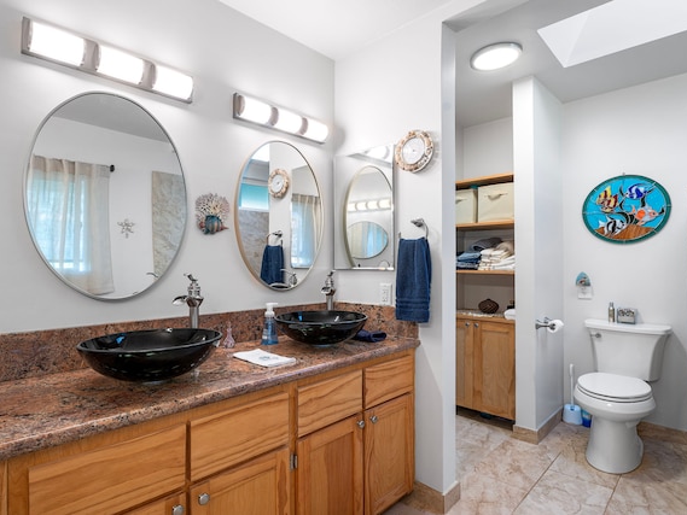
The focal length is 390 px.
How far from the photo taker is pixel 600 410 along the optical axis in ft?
7.74

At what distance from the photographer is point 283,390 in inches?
58.1

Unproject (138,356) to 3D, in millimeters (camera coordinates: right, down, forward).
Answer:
(-604, 291, 1148)

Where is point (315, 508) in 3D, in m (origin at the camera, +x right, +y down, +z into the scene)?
(-0.11, 1.03, 1.60)

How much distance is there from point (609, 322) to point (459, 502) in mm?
1826

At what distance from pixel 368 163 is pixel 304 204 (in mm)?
461

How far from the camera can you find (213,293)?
195cm

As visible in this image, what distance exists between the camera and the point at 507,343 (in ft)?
9.71

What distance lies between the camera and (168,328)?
170 cm

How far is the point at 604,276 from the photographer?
3061mm

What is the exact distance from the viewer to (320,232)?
8.11ft

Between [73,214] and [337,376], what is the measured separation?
4.10 ft

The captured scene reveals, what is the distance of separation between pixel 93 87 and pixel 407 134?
4.88 feet

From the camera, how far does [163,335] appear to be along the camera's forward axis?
1.61 m

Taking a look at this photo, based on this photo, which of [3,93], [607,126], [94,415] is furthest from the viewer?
[607,126]

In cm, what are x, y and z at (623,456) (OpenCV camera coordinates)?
(171, 122, 237)

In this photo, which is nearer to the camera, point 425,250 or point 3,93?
point 3,93

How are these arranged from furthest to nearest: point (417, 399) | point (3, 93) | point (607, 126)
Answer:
point (607, 126), point (417, 399), point (3, 93)

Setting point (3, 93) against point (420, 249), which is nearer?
point (3, 93)

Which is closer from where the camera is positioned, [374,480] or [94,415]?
[94,415]

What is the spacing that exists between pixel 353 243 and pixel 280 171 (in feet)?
2.03

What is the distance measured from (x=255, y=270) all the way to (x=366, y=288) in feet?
2.26

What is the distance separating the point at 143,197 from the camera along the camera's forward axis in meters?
1.72
